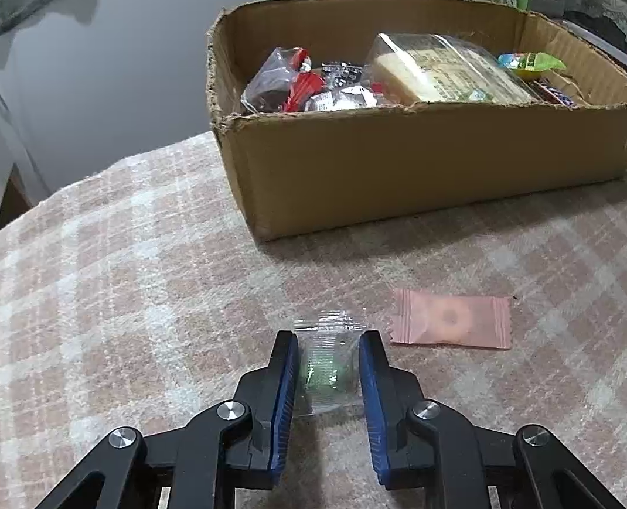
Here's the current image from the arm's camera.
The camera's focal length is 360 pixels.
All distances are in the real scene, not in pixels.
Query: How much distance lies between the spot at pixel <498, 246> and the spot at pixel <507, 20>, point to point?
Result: 23 centimetres.
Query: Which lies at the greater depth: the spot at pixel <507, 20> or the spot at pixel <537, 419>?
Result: The spot at pixel <507, 20>.
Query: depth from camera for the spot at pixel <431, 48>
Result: 19 centimetres.
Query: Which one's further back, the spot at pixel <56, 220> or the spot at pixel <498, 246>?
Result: The spot at pixel <56, 220>.
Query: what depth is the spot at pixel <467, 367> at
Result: 12 centimetres.
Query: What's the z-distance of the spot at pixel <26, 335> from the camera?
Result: 13 centimetres.
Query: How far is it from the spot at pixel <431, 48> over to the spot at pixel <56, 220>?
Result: 25 centimetres.
